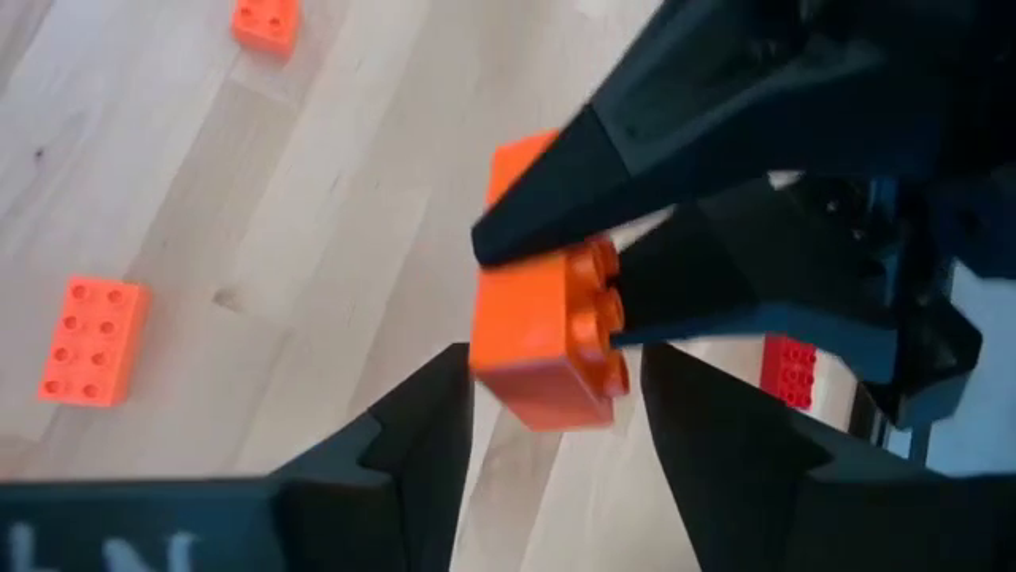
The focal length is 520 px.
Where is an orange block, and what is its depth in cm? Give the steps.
Pixel: (97, 334)
Edge pixels: (79, 403), (111, 280)
Size in the image = √((111 - 79)² + (403 - 280)²) = 127 px
Actual size ≈ 6.4 cm
Depth = focal length · actual size / size in the image = 520 · 6.4 / 127 = 26.2 cm
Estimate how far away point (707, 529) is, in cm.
8.0
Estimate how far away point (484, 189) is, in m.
0.355
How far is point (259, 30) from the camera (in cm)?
30.5
